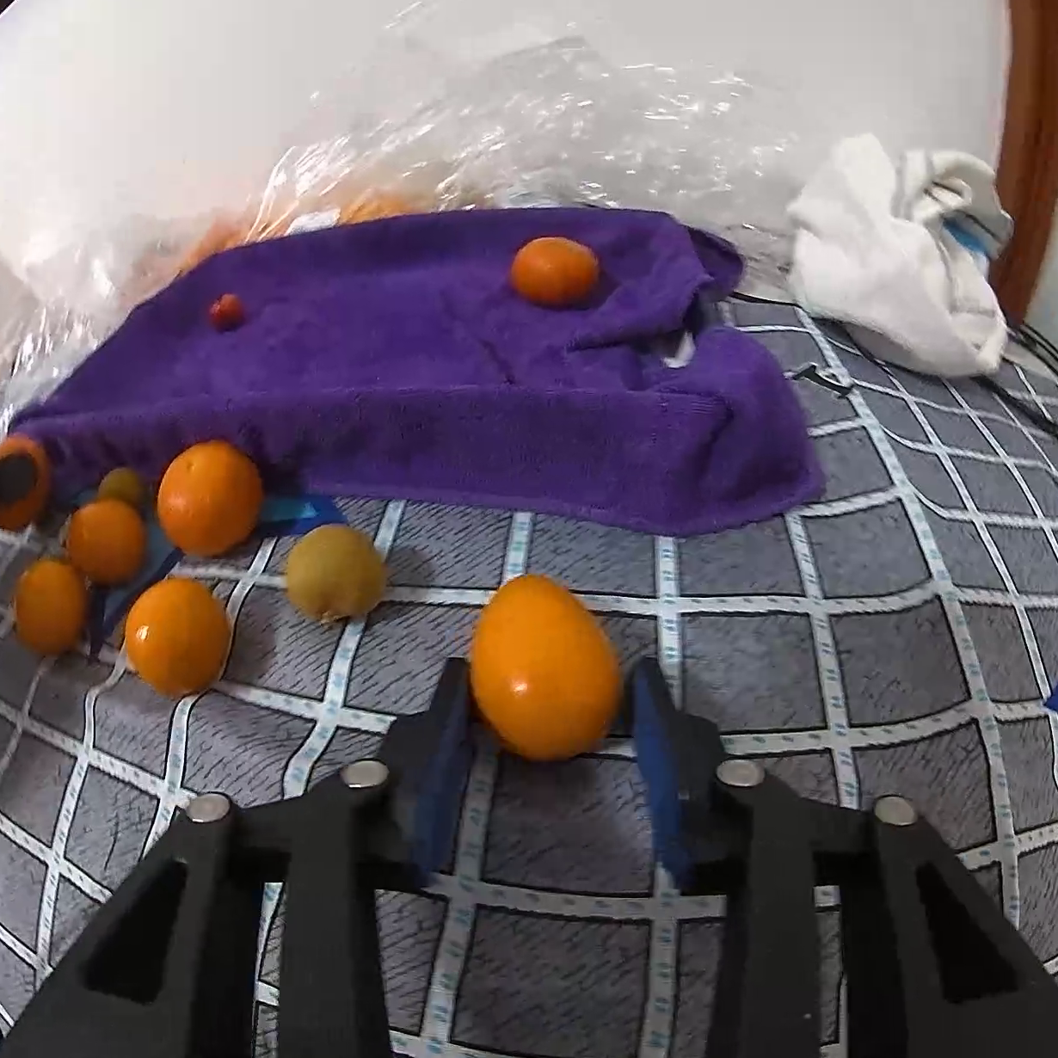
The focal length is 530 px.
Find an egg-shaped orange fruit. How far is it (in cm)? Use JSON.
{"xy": [543, 666], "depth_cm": 10.3}
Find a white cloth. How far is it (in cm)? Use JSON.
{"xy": [896, 246], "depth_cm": 18.3}
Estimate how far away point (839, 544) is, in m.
0.147
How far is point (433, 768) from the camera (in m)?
0.081
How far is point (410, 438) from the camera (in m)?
0.152
